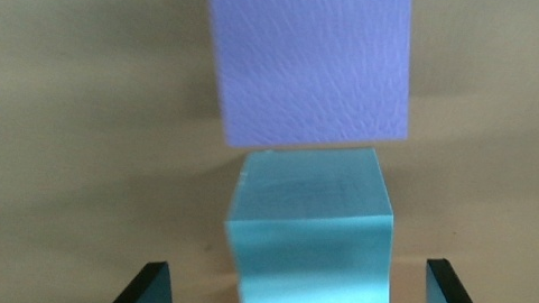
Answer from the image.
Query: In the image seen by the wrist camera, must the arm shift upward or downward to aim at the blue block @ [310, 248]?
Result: It's up.
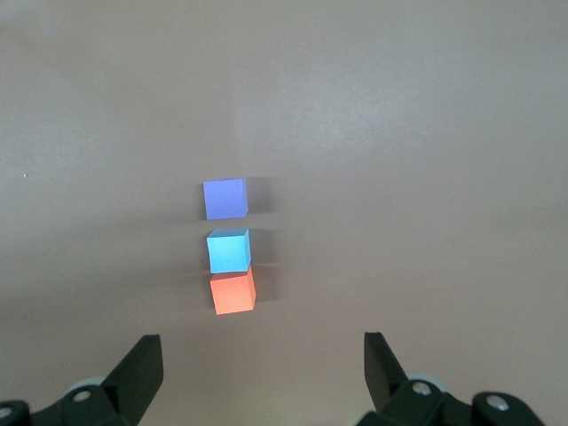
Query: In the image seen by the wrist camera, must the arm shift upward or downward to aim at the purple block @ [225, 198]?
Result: It's up.
